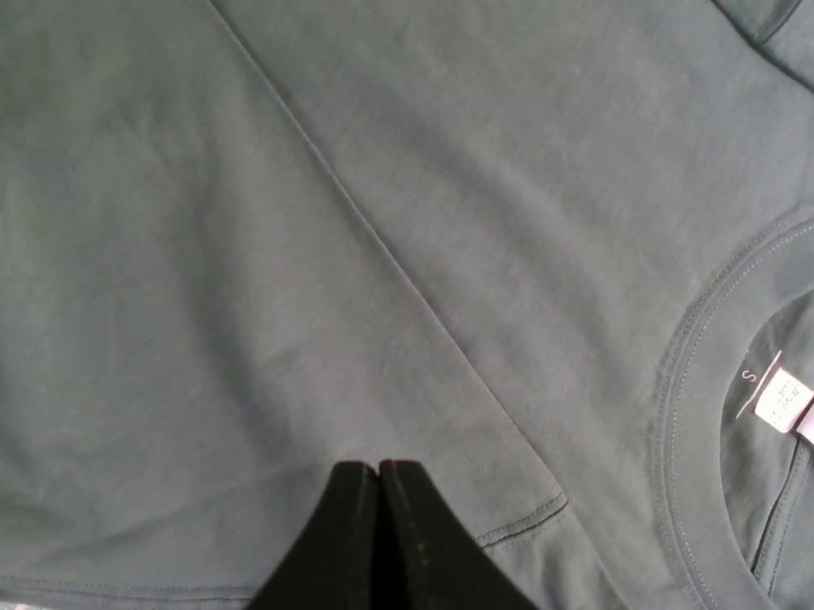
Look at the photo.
width of the white neck label? No need to be exact. -> 2 cm
I want to know how far the collar is from the camera. No need to be exact. -> 29 cm
distance the collar located at (692, 338) and the white neck label located at (802, 406)
No need to be exact. -> 5 cm
